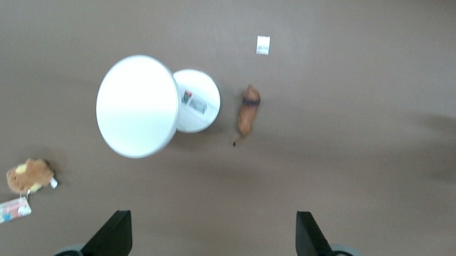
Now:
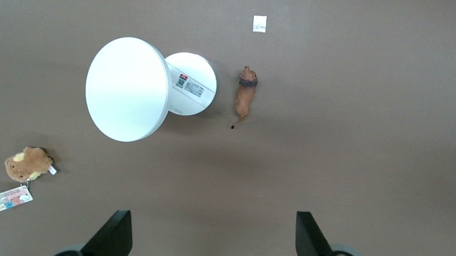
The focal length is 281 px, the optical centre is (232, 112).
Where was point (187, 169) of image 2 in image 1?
[188, 185]
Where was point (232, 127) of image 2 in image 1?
[234, 144]
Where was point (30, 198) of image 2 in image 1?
[29, 211]
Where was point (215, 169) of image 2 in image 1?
[216, 185]
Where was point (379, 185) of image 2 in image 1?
[378, 205]
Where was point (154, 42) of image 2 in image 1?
[161, 60]
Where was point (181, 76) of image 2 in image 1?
[185, 93]
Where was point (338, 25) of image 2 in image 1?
[338, 48]
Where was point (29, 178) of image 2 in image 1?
[29, 190]
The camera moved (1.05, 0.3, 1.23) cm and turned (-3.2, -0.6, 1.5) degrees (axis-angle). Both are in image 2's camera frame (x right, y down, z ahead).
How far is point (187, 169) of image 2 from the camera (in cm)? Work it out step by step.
Match in image 1: (188, 185)
Lens distortion: small
Without the rotation = (188, 185) rotated by (3.2, 0.6, -1.5) degrees = (193, 169)
Disparity in x = 193 − 187 = 6 px, too small to triangulate
Estimated depth ≈ 58.5 cm
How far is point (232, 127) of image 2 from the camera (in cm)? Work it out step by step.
Match in image 1: (234, 144)
Lens distortion: small
Without the rotation = (234, 144) rotated by (3.2, 0.6, -1.5) degrees = (238, 128)
Disparity in x = 238 − 232 = 6 px, too small to triangulate
Estimated depth ≈ 56.7 cm
